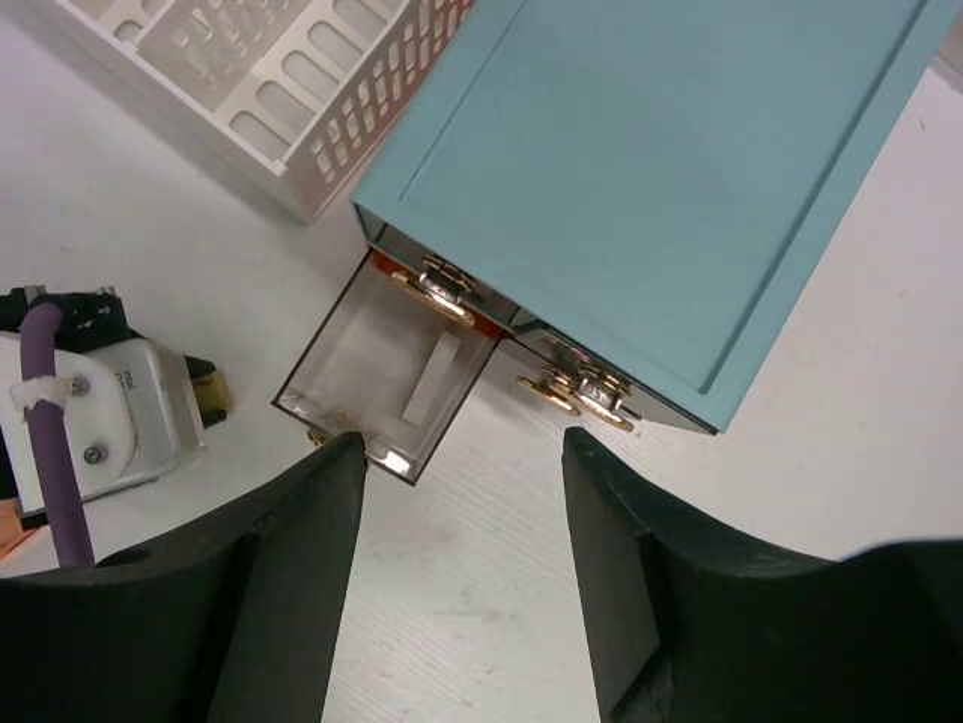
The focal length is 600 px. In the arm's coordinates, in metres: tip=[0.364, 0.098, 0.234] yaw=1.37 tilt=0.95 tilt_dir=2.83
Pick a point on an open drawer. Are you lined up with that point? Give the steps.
Open drawer: at (384, 378)
Spot straight below the gripper: (430, 421)
Gap right in the image: about -0.027 m
Gap up in the image: about 0.026 m
Image right, in the arm's axes = (cos(yaw), sin(yaw)) = (cos(1.37), sin(1.37)) = (0.199, 0.980)
Image up, in the arm's axes = (-sin(yaw), cos(yaw)) = (-0.980, 0.199)
Move = gap right * image right + gap up * image up = -0.027 * (0.199, 0.980) + 0.026 * (-0.980, 0.199) = (-0.031, -0.021) m
Goal = tip + move = (0.364, 0.098) + (-0.031, -0.021) = (0.333, 0.077) m
Distance to move = sqrt((-0.031)^2 + (-0.021)^2) = 0.037 m
Lined up (within 0.02 m)? 0.037 >= 0.02, so no
